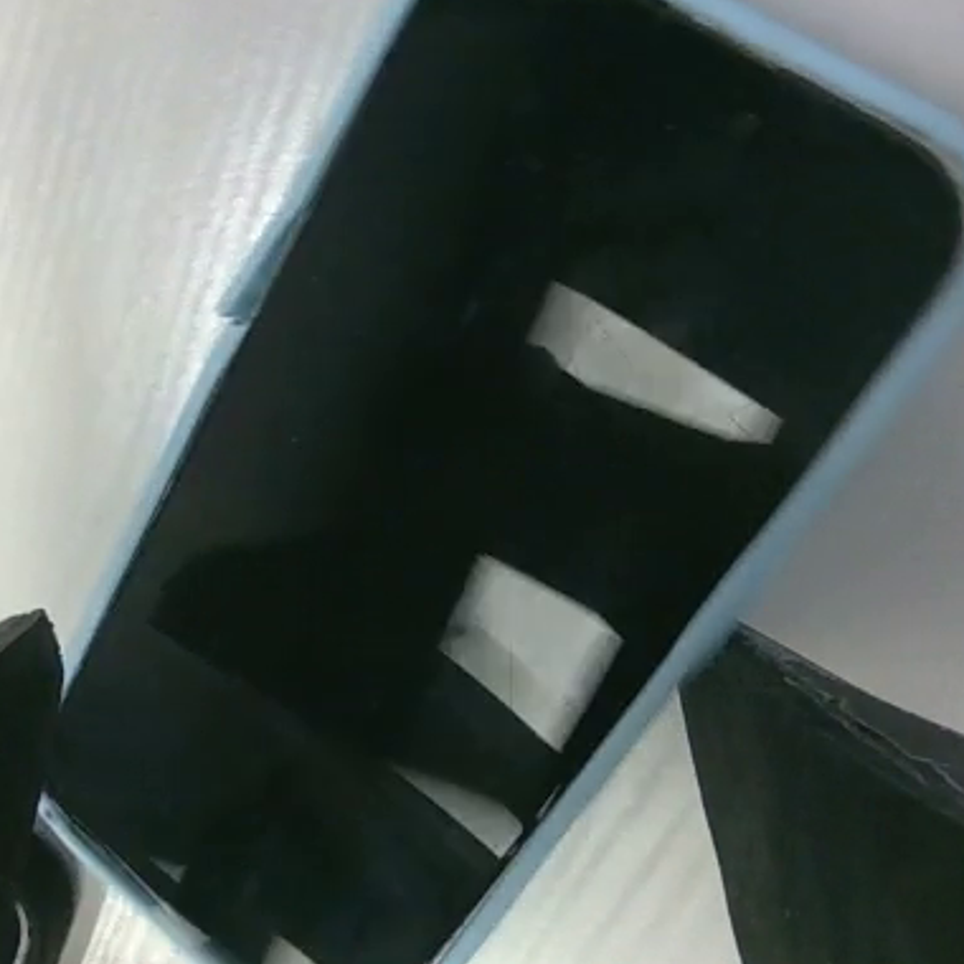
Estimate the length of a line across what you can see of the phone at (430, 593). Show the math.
Actual size ≈ 15.7 cm
Edge pixels: (218, 961), (762, 21)
Apparent size = √((762 - 218)² + (961 - 21)²) = 1086 px
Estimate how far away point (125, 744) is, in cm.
17.2
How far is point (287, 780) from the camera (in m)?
0.17
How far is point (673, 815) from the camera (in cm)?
16.2
